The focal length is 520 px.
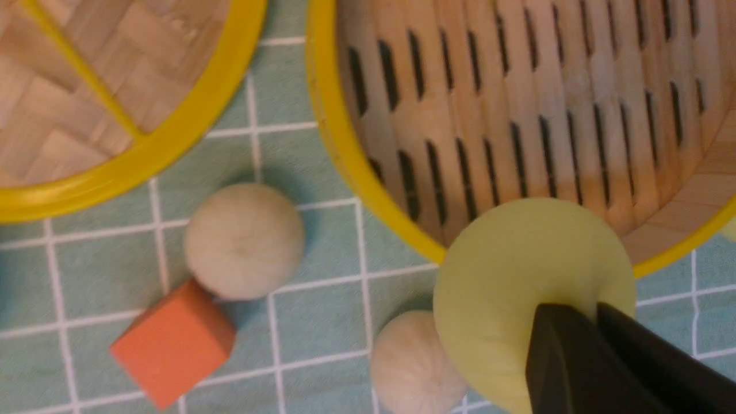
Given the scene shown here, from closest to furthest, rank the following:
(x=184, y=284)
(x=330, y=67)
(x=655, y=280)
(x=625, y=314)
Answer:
(x=625, y=314) → (x=330, y=67) → (x=184, y=284) → (x=655, y=280)

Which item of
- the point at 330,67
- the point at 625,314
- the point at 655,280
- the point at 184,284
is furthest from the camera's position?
the point at 655,280

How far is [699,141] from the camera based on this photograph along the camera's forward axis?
0.829 ft

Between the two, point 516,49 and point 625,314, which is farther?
point 516,49

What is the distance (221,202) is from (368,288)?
0.09 m

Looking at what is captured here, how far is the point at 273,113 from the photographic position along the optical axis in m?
0.25

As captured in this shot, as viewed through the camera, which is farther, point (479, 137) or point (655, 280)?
point (655, 280)

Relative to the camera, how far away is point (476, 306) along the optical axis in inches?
4.38

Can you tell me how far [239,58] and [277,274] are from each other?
0.319 ft

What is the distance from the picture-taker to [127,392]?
250 millimetres

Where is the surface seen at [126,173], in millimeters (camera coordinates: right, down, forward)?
(-106, -17, 226)

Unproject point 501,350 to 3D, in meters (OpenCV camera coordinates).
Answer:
(0.027, 0.029, 0.109)

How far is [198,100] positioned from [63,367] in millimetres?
139

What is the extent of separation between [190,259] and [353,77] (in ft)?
0.35

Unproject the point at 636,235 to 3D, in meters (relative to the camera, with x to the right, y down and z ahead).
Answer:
(0.124, 0.010, 0.244)

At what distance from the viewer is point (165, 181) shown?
0.24 m

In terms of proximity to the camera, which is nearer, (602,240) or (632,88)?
(602,240)

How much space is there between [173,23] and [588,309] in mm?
194

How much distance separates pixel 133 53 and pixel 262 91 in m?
0.06

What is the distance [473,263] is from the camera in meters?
0.11

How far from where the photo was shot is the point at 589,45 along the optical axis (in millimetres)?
252

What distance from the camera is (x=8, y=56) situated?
19.9cm

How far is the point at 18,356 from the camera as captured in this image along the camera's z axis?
239 mm
